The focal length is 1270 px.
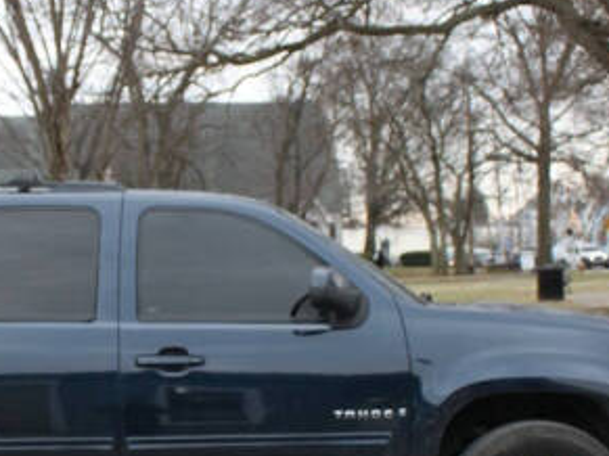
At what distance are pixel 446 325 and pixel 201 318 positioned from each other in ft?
3.61

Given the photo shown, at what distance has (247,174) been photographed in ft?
228

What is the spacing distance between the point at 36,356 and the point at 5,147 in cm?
2548

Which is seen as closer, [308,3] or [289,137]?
[308,3]

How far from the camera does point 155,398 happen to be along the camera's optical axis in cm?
547

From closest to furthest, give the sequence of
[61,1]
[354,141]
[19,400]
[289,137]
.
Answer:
[19,400] < [61,1] < [289,137] < [354,141]

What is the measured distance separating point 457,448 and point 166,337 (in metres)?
1.51

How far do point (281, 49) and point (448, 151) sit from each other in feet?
175

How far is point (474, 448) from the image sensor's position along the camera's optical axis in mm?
5691

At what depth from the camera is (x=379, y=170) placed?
69535 millimetres

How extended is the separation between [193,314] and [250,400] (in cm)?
47

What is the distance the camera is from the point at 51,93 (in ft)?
47.1

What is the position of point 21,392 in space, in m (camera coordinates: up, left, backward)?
(-0.71, 1.23, -5.41)

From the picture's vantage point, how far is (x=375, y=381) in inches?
222

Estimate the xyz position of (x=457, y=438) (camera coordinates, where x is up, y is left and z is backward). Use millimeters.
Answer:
(-990, -713, -6022)

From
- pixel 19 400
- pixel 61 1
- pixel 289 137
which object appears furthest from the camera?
pixel 289 137

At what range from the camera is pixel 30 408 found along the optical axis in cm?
541

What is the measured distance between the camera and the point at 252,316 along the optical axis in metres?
5.70

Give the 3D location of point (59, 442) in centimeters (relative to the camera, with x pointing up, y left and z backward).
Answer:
(-94, 107, -541)

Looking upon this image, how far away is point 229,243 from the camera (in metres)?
5.85

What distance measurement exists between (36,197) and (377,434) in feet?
6.30

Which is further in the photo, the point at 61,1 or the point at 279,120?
the point at 279,120
